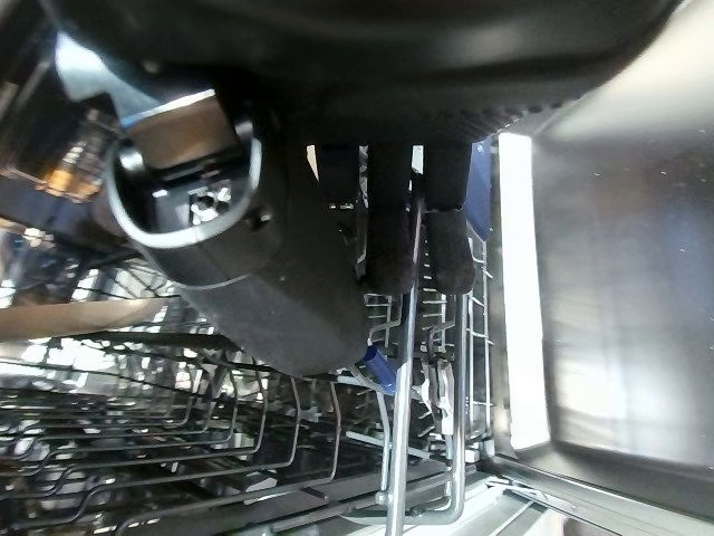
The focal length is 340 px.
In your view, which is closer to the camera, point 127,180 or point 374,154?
point 127,180

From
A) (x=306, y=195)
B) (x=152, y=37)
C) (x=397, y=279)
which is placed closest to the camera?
(x=152, y=37)

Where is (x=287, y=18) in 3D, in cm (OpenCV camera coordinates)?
(-0.9, -3.3, 4.2)

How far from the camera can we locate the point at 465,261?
0.129 metres

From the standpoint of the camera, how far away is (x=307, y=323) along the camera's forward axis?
87mm

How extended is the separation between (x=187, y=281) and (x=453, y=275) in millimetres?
92

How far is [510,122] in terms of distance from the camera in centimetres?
7.3

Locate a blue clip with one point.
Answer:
(380, 369)

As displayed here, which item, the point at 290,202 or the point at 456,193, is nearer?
the point at 290,202

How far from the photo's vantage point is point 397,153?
115mm

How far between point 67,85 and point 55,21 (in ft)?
0.050

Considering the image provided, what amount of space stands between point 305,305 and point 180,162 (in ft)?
0.127

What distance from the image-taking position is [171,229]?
6.1 centimetres

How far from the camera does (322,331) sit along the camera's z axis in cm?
9.3

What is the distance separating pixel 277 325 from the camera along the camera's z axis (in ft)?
0.274

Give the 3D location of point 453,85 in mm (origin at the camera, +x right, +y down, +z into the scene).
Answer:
(15, -30, 53)

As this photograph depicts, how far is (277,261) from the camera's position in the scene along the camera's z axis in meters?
0.064

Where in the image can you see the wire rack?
(222, 447)
